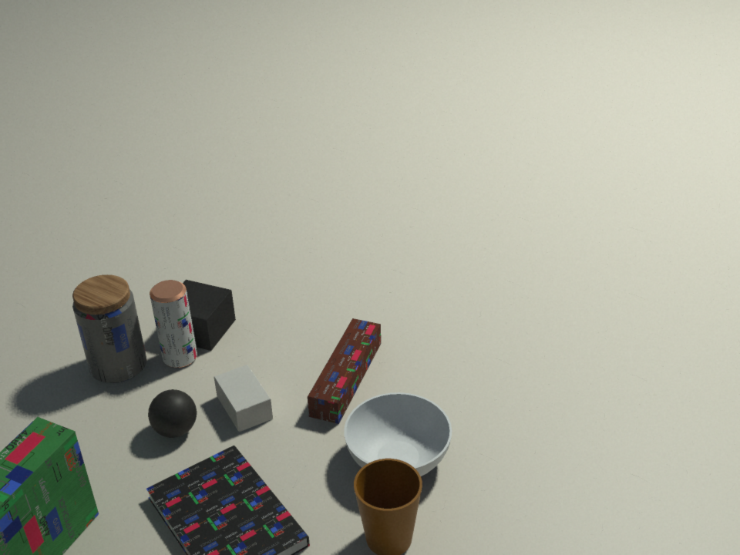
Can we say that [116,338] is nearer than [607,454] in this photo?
No

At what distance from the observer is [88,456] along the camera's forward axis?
1350mm

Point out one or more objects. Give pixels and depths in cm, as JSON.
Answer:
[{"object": "cup", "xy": [388, 492], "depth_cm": 122.1}]

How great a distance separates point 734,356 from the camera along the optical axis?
4.861ft

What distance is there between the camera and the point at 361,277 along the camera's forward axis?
1.668m

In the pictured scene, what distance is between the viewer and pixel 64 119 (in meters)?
2.169

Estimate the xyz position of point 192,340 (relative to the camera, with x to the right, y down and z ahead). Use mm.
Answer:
(-268, 95, 1479)

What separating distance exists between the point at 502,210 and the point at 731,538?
0.784 meters

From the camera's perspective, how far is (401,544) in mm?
1190

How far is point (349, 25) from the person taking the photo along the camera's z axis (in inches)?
100.74

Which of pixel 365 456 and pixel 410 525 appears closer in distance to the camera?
pixel 410 525

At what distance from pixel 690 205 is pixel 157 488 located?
110.7 centimetres

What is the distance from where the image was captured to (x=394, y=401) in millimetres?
1361

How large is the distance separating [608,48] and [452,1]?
1.615 feet

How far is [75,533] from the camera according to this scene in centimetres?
123.0

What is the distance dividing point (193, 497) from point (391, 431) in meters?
0.285

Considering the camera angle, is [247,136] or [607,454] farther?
[247,136]

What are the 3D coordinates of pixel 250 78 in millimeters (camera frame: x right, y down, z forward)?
(-283, -471, 2314)
